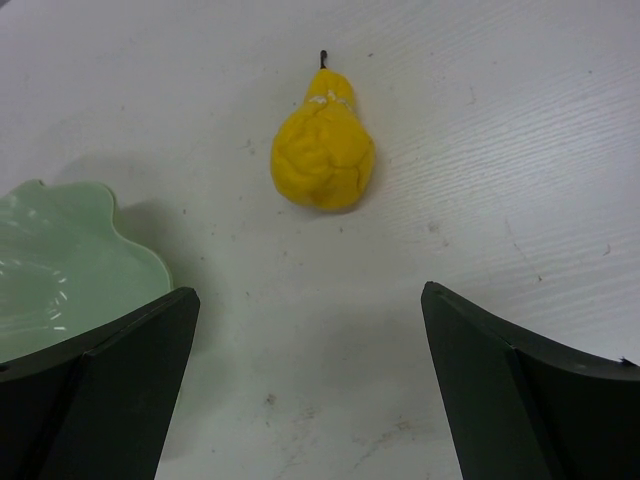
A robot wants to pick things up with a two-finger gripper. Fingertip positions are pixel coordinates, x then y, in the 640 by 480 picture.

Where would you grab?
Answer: [[263, 161], [389, 128]]

